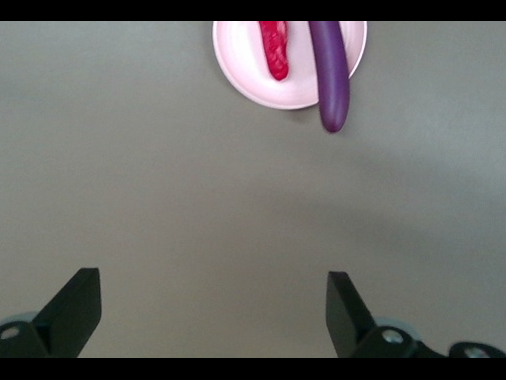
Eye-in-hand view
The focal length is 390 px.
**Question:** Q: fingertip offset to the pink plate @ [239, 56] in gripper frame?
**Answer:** Right 0.5 inches / up 6.1 inches / forward 14.8 inches.

